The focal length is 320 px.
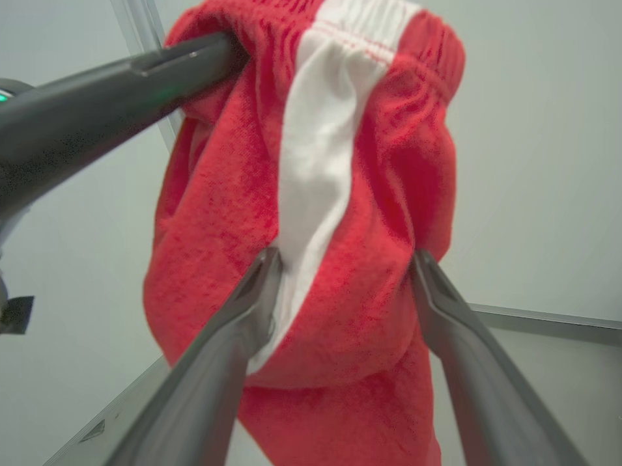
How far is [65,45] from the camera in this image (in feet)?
1.903

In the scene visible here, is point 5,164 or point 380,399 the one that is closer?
point 5,164

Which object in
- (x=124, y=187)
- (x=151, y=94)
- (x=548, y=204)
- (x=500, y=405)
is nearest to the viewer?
(x=500, y=405)

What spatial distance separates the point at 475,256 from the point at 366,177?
60.6 centimetres

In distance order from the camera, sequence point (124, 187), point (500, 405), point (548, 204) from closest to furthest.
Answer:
point (500, 405) < point (548, 204) < point (124, 187)

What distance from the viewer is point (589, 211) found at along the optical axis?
485 millimetres

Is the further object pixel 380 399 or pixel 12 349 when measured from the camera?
pixel 12 349

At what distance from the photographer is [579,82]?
0.420 metres

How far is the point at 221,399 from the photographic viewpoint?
0.065 m

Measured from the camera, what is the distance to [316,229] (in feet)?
0.319

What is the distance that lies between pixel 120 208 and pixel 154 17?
0.417m

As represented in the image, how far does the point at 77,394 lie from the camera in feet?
1.960

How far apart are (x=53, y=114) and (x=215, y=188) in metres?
0.044

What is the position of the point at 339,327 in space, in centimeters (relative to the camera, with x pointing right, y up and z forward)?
(0.9, -2.9, 9.7)

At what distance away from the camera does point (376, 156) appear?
0.096 metres

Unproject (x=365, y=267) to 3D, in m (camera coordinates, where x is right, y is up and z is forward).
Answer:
(0.017, -0.011, 0.096)

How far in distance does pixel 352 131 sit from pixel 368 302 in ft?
0.173

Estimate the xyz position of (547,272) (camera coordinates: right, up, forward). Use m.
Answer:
(0.442, -0.074, 0.559)

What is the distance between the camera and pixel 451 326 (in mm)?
79

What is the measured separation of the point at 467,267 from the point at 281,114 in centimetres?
63.7

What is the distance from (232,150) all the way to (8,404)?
686mm

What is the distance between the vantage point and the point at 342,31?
0.089 metres

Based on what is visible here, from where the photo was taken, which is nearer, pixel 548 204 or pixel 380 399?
pixel 380 399
